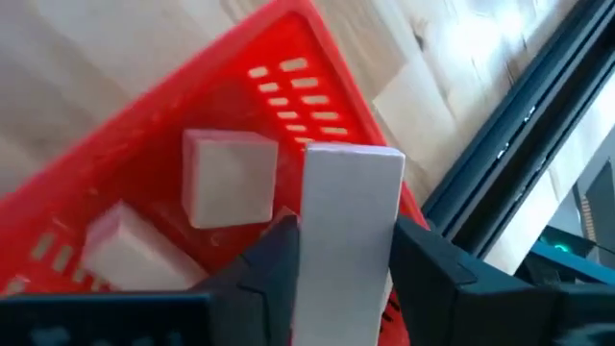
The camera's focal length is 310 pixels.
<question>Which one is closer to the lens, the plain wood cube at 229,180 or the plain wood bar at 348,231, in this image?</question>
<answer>plain wood bar</answer>
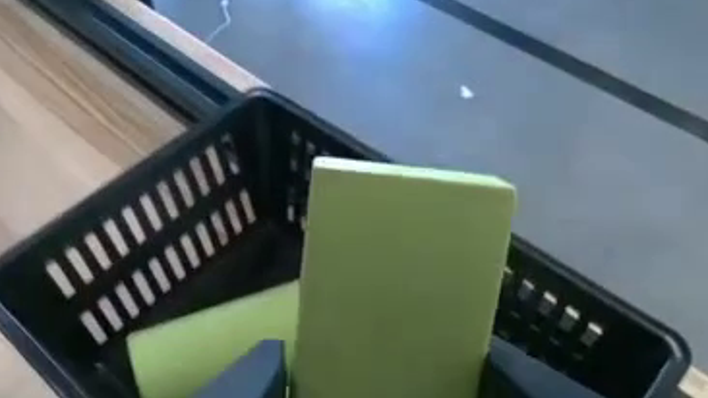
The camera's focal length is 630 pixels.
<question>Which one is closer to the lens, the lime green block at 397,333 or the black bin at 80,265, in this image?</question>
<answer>lime green block</answer>
